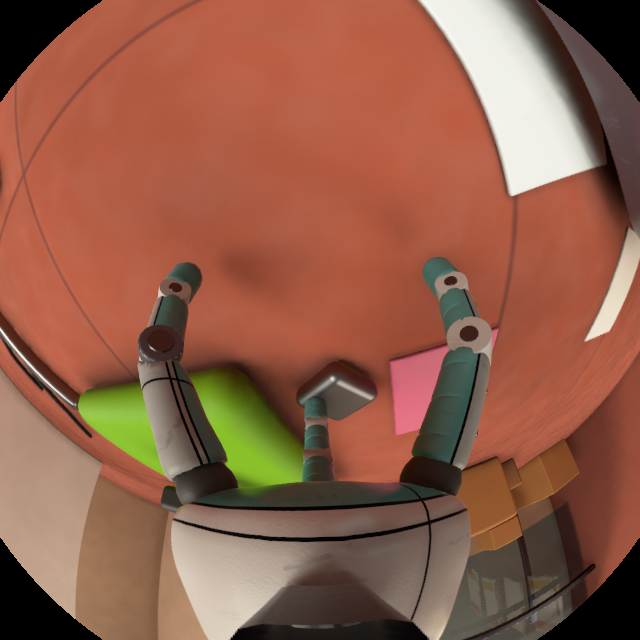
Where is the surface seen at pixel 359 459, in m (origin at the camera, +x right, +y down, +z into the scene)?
(0.058, 0.205, 0.297)

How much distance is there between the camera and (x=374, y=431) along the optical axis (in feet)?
0.789

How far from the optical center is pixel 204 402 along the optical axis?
0.429 feet

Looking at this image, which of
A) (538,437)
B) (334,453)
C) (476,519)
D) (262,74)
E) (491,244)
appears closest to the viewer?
(262,74)

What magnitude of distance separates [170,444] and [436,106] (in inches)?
6.48

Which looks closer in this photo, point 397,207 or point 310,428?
point 397,207

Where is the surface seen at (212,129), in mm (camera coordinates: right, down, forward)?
(-51, -90, 76)

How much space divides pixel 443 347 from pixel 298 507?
165 mm

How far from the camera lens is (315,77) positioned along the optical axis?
0.211 ft

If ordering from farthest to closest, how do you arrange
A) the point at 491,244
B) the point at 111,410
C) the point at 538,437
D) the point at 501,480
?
the point at 538,437 → the point at 501,480 → the point at 111,410 → the point at 491,244

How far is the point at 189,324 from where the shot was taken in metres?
0.143

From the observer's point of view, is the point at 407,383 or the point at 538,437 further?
the point at 538,437

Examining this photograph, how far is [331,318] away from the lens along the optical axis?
0.144 meters

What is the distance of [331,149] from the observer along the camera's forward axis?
0.087 metres

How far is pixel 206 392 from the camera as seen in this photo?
0.437 ft

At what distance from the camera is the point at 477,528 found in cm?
30.4

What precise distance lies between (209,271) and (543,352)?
0.342m

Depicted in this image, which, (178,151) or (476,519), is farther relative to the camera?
(476,519)

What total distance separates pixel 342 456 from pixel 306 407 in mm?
192

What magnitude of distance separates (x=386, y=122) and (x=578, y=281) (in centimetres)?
24.1

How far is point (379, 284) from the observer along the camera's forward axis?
131 mm

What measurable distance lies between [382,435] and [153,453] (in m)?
0.271

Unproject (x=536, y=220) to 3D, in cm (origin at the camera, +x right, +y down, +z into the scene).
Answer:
(15.0, -6.9, 10.1)
